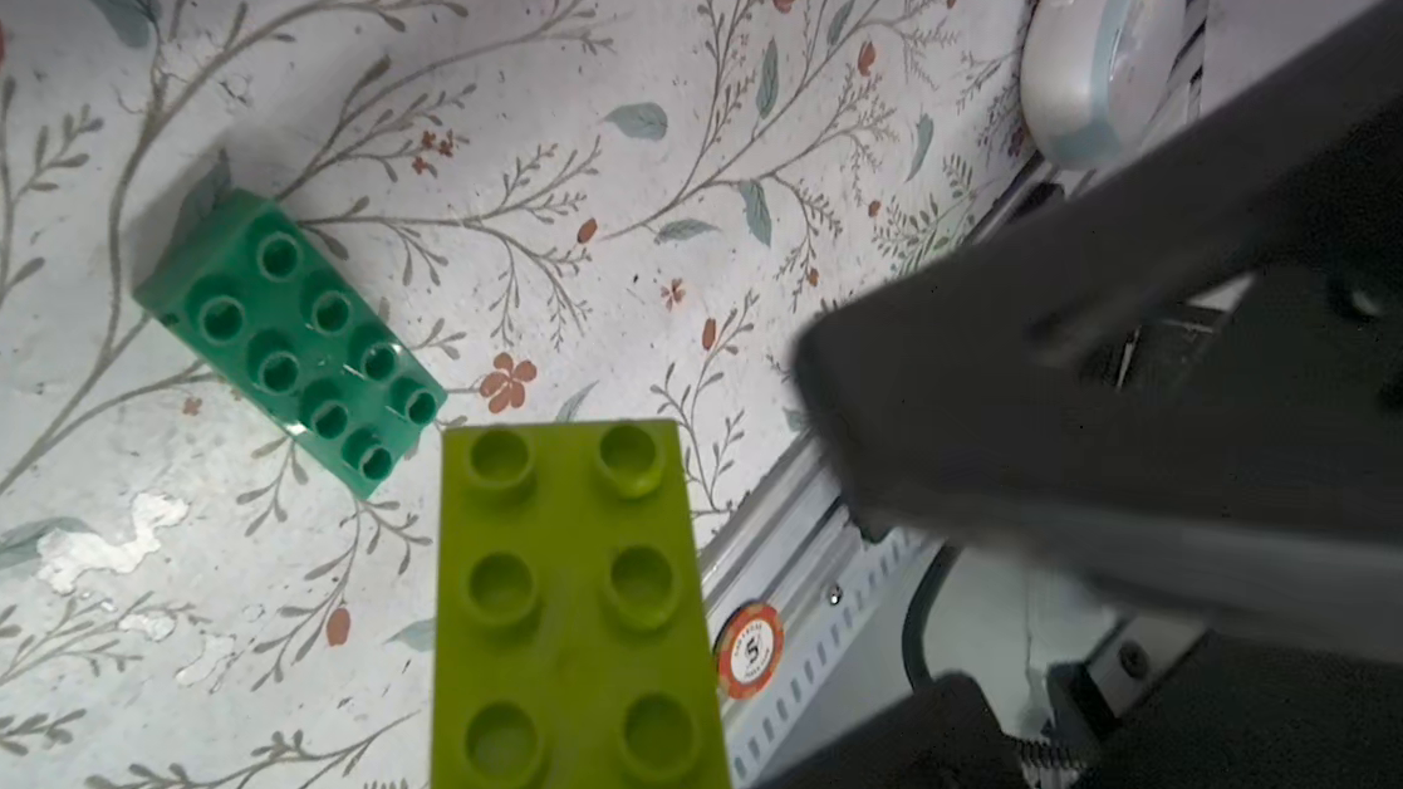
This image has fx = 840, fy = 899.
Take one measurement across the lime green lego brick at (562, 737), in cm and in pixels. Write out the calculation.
Physical size ~ 3.1 cm
Edge pixels: (434, 742), (721, 733)
Apparent size = sqrt((721 - 434)**2 + (742 - 733)**2) = 287 px
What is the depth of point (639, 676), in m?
0.097
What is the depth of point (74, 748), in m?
0.189
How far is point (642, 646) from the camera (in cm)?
9.9
